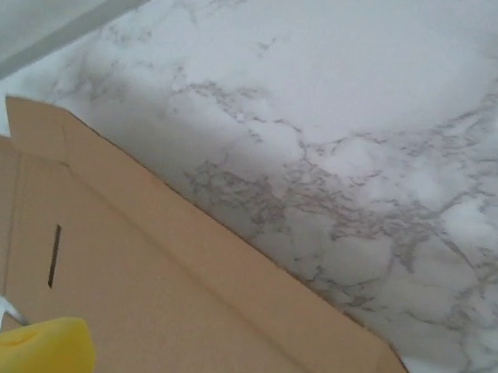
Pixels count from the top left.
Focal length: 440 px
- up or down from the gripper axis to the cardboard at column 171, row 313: down
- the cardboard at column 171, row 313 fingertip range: 20.3 cm
